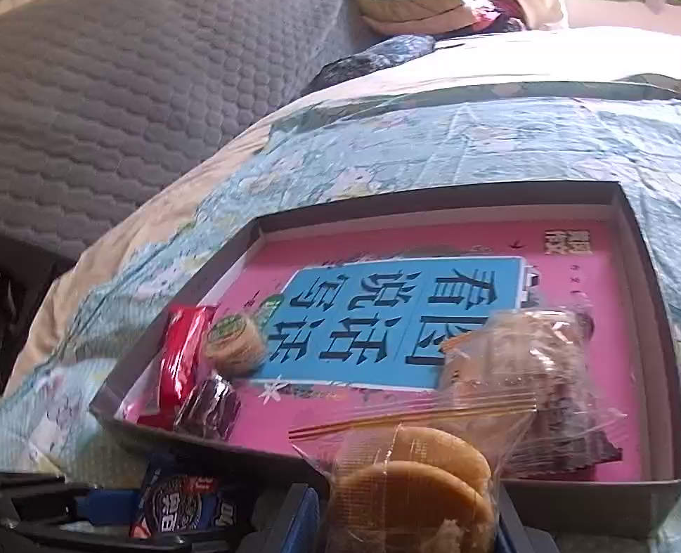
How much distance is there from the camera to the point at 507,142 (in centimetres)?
43.1

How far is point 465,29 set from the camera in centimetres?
155.1

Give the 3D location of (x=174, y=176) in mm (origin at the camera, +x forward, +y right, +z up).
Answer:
(845, -345, 222)

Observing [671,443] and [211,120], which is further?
[211,120]

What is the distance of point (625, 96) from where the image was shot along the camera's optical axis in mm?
492

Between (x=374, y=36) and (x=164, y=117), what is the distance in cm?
121.4

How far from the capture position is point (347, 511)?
0.09 metres

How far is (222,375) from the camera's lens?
0.825ft

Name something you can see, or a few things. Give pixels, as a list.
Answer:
- grey padded headboard [53, 102]

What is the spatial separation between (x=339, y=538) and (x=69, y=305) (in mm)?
536

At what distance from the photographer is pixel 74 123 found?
26.11 inches

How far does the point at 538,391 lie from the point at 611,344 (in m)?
0.09

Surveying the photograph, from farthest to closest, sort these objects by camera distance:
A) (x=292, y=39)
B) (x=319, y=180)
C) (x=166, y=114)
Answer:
1. (x=292, y=39)
2. (x=166, y=114)
3. (x=319, y=180)

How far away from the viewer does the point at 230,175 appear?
2.191ft

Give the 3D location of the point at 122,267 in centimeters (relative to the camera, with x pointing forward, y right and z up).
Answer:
(50.7, -27.8, 2.6)

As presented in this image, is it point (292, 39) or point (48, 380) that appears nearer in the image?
point (48, 380)

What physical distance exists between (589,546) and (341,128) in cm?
65.8

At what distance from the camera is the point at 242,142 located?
82.0 cm
